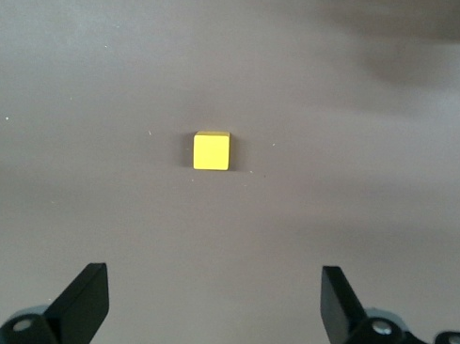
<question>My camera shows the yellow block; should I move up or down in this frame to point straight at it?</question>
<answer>Up.</answer>
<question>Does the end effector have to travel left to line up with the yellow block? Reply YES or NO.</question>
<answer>YES.</answer>
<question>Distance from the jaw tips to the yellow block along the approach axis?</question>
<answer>~35.6 cm.</answer>
